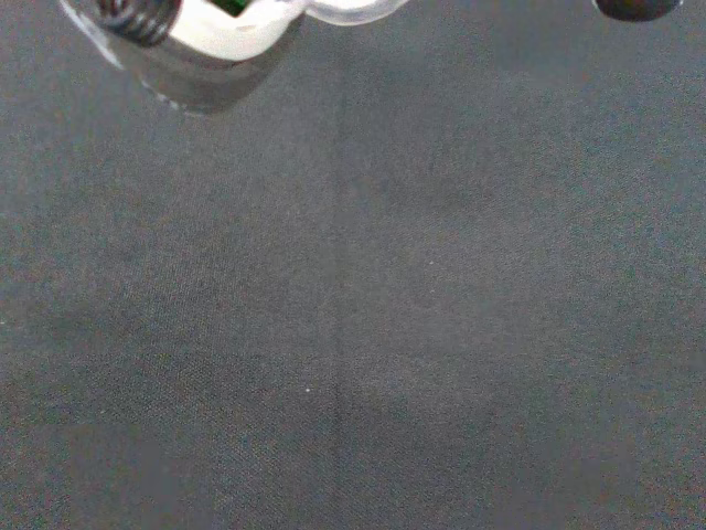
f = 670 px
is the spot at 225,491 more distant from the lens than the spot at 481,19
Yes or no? no
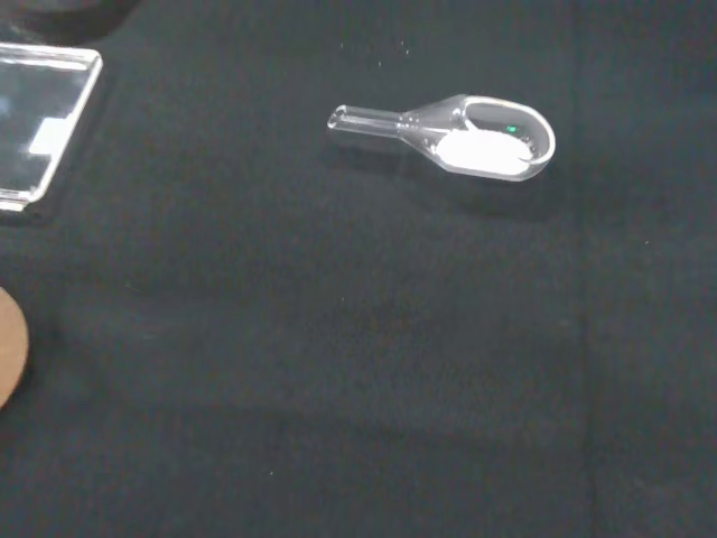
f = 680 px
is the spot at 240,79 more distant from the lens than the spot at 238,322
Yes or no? yes
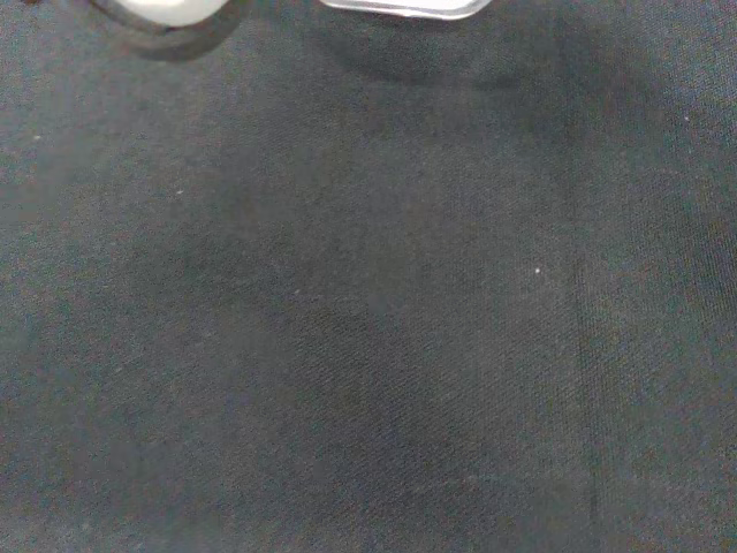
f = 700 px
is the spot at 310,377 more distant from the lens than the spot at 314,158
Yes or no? no
